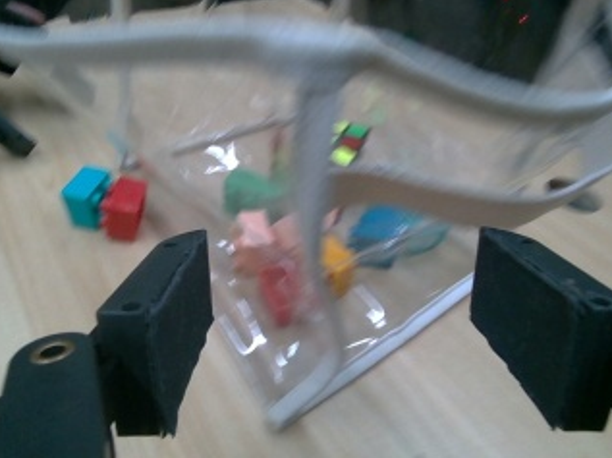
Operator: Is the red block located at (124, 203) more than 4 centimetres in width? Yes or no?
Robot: no
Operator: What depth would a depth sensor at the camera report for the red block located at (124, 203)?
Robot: 27.4 centimetres
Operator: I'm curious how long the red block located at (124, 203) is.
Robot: 4.2 centimetres
